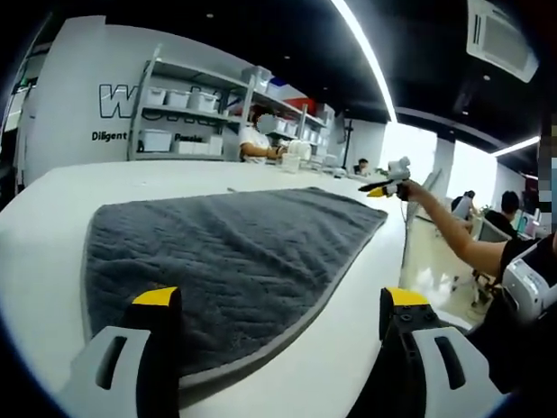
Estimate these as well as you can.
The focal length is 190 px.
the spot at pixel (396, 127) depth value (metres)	4.7
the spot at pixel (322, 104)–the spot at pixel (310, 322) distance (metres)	5.7
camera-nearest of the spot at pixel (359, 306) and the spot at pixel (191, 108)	spot at pixel (359, 306)
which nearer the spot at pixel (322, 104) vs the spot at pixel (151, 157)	spot at pixel (151, 157)
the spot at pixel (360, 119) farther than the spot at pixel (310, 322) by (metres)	5.3
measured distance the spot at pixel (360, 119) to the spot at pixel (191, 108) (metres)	5.4
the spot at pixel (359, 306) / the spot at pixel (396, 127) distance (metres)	6.3
